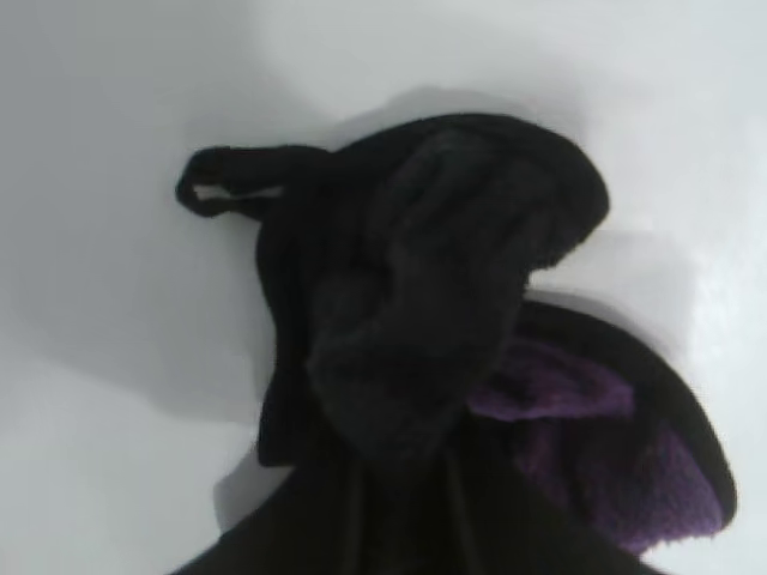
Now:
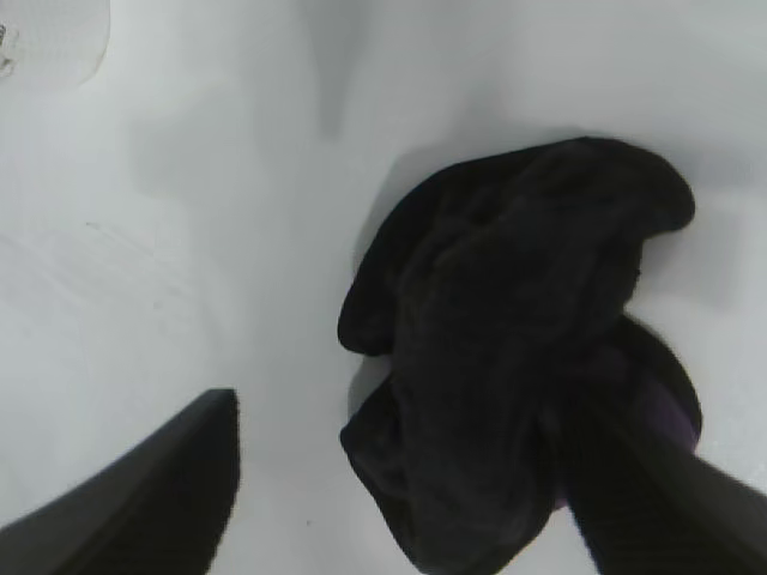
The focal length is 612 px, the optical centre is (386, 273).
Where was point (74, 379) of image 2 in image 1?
out of view
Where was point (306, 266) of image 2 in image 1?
out of view
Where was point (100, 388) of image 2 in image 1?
out of view
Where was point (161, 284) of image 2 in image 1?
out of view
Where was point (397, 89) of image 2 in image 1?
out of view
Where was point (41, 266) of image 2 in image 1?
out of view
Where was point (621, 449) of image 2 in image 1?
on the gripper
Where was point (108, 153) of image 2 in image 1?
out of view
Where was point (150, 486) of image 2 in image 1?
on the gripper
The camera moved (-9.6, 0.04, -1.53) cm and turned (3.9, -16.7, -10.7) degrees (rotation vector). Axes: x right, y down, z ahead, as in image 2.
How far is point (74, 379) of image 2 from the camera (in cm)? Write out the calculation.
In image 1: out of view, so can't triangulate
Depth ≈ 25.4 cm
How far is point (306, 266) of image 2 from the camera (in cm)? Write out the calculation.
In image 1: out of view, so can't triangulate
Depth ≈ 20.7 cm
